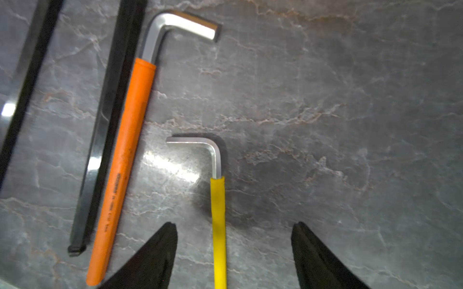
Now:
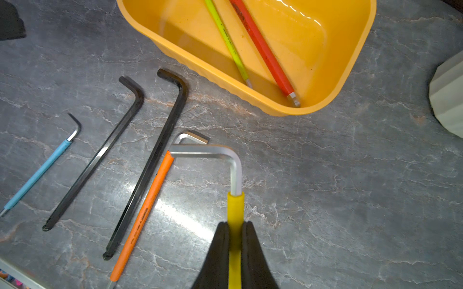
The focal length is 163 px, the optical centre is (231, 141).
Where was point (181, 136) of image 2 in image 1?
[162, 23]
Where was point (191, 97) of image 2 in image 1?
out of view
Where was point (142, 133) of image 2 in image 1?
[86, 34]
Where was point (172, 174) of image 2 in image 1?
[157, 110]
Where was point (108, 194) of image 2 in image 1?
[57, 155]
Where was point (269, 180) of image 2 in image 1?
[355, 103]
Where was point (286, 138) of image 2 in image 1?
out of view
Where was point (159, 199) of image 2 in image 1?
[141, 157]
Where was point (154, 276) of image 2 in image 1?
hidden
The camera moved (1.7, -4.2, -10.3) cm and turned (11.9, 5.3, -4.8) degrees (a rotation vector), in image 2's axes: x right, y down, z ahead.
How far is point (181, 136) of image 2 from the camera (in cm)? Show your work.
Match in image 1: (162, 23)
Lens distortion: small, but non-square pixels can throw off triangulation
Depth ≈ 20.5 cm
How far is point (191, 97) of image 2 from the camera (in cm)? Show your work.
Match in image 1: out of view, so can't triangulate
Depth ≈ 21.6 cm
